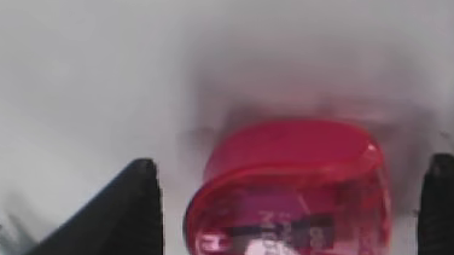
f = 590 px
to get to the sharpener located at [291, 219], which way does the gripper go and how far on each axis
(Unit: cm)
right 0.1, down 0.3 and back 1.0
